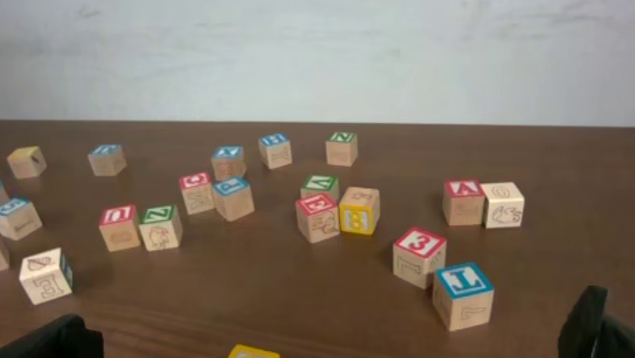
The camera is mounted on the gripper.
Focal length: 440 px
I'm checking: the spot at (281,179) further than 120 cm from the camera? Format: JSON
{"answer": false}

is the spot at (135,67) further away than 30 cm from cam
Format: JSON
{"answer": true}

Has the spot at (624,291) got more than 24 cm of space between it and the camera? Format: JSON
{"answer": true}

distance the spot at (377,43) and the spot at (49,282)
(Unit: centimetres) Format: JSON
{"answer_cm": 45.5}

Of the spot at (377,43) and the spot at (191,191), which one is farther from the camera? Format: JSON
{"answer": "spot at (377,43)"}

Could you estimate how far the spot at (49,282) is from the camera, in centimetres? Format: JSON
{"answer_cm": 35.6}

